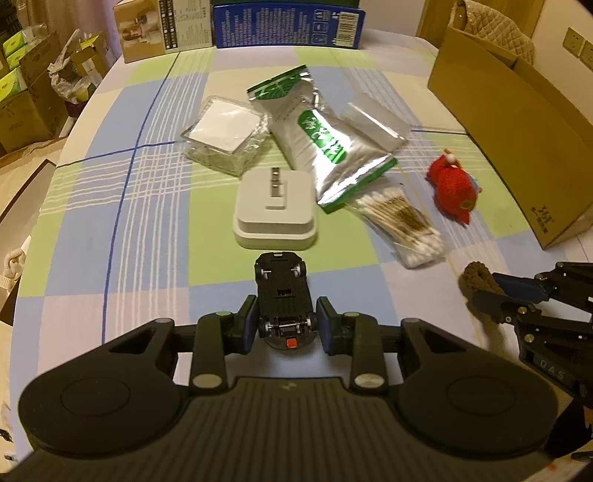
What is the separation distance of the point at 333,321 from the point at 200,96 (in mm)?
337

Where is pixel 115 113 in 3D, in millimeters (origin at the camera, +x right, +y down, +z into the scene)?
(-244, -172, 306)

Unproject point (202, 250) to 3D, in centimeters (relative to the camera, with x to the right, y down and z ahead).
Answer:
(-6.8, 1.2, 21.1)

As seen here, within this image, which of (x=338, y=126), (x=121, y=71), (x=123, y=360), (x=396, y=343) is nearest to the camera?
(x=123, y=360)

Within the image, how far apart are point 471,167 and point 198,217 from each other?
0.324 meters

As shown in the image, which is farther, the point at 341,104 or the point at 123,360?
the point at 341,104

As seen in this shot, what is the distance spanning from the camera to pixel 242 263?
0.207m

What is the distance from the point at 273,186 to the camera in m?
0.204

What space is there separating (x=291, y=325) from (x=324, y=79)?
0.364m

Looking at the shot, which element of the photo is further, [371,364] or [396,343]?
[396,343]

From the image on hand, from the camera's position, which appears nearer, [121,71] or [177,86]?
[177,86]

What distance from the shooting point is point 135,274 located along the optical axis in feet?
0.637

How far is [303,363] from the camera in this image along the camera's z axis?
0.553 feet

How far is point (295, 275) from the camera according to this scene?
0.533 ft

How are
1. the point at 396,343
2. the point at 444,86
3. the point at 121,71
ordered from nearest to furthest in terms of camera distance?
the point at 396,343 < the point at 444,86 < the point at 121,71

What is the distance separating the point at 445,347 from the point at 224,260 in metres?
0.167

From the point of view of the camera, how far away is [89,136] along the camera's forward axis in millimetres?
281

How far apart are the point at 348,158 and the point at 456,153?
0.180 meters

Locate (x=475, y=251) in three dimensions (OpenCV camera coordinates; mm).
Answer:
(179, 16, 223)

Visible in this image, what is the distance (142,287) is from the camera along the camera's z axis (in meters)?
0.189

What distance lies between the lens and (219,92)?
0.331 metres

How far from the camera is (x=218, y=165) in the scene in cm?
25.1

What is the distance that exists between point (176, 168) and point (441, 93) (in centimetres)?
41.5
